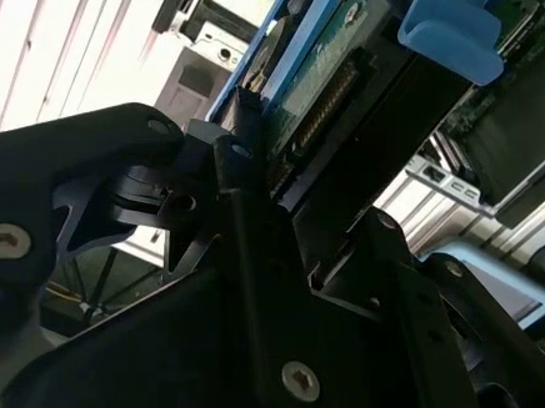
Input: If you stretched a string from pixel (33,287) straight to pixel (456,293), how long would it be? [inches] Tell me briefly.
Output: Roughly 3.6 in.
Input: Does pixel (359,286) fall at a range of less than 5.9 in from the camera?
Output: Yes.
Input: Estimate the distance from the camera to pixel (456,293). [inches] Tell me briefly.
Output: Somewhere near 4.6 in.
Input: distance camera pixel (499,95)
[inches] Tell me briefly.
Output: 21.5 in or so.
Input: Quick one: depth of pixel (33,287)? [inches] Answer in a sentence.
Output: I'd say 2.6 in.
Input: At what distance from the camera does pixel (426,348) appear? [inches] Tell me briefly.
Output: Estimated at 3.3 in.
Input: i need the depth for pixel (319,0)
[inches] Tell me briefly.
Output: About 5.6 in.
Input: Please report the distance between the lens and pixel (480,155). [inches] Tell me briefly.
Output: About 20.9 in from the camera.
